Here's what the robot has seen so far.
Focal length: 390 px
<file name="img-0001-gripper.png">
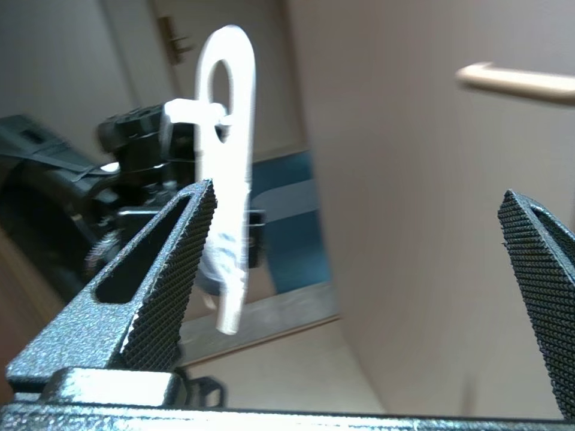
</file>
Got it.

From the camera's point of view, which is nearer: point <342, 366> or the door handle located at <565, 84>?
The door handle located at <565, 84>
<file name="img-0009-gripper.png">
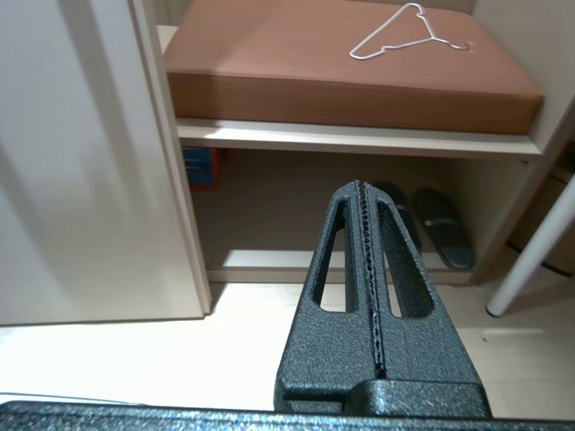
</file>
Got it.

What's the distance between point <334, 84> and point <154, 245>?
Around 432 mm
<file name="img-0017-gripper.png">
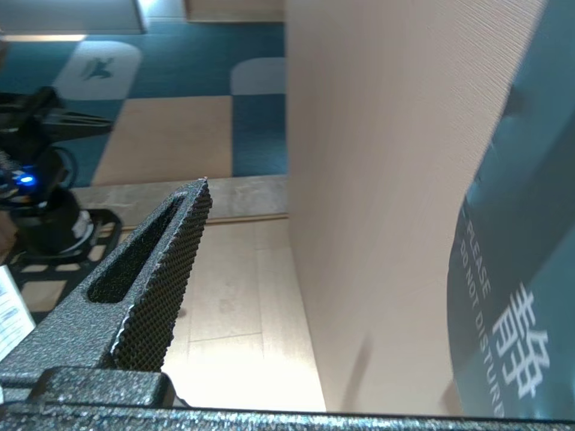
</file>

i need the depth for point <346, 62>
Around 449 mm
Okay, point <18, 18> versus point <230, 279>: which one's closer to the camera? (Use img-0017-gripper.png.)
Point <230, 279>
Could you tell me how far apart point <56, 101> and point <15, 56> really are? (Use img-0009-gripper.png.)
Around 62 mm
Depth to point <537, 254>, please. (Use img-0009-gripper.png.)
Around 739 mm
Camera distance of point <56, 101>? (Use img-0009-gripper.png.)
Around 529 mm
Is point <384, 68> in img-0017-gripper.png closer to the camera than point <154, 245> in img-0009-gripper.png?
Yes
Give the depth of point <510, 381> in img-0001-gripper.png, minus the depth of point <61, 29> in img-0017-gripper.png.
-2187 mm
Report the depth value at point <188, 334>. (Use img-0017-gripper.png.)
Around 1098 mm
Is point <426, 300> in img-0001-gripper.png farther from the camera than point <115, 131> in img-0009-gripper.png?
Yes
